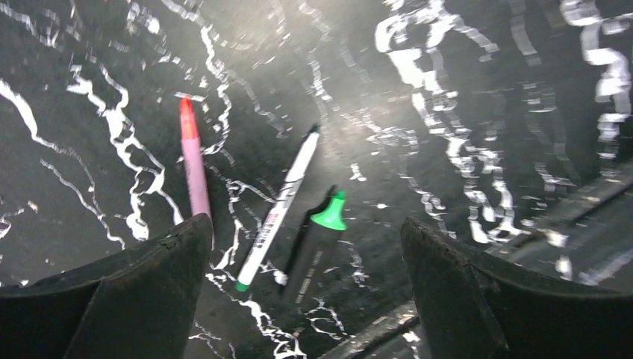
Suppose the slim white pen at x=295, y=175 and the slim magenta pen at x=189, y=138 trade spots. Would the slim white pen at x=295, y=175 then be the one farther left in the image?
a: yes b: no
a
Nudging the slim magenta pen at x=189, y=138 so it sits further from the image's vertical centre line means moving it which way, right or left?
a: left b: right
a
